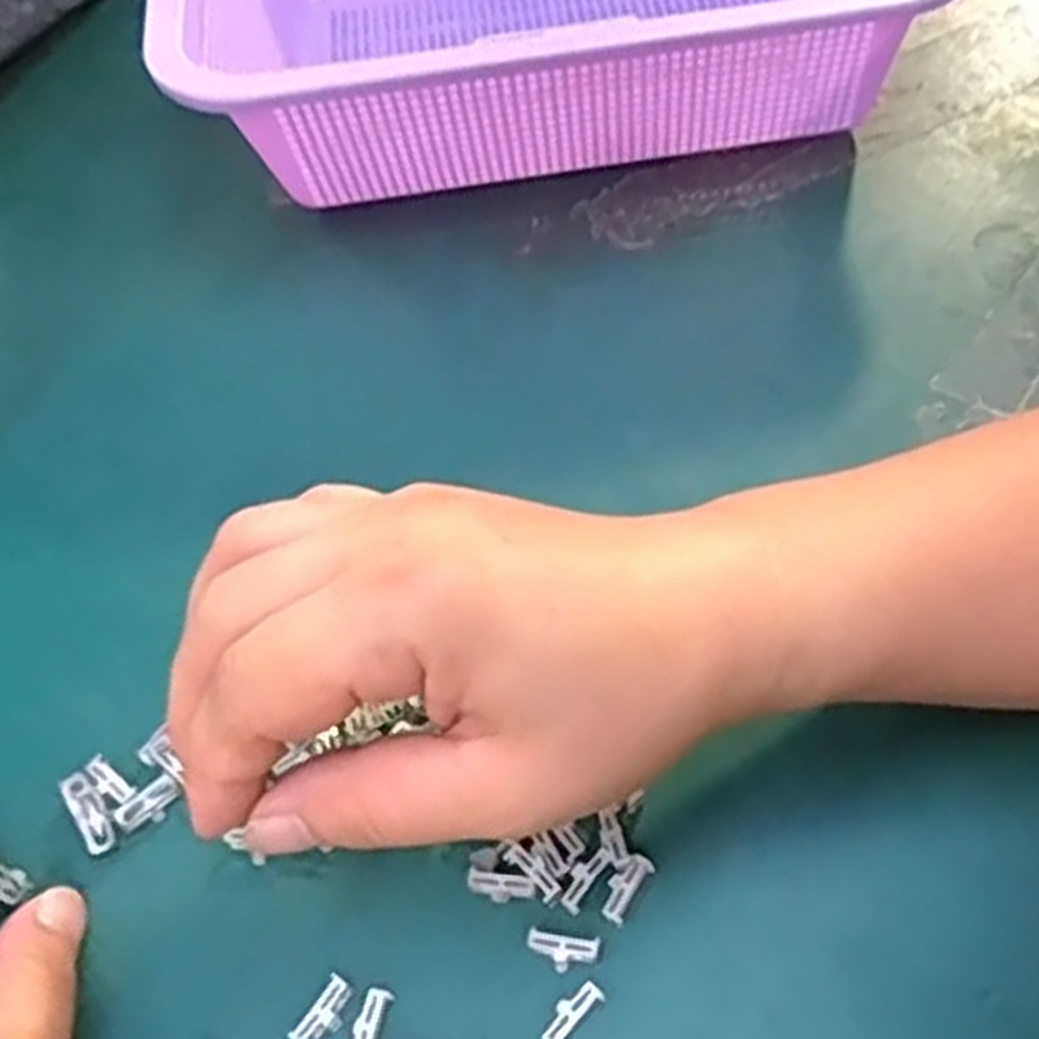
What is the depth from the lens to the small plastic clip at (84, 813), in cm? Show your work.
Edge pixels: (70, 774), (107, 852)
True size across the view ~ 2.2 cm
Size in the image = sqrt((107 - 70)**2 + (852 - 774)**2) = 86 px
Focal length ~ 1130 px
Distance from the camera = focal length * true size / size in the image = 1130 * 2.2 / 86 = 28.9 cm
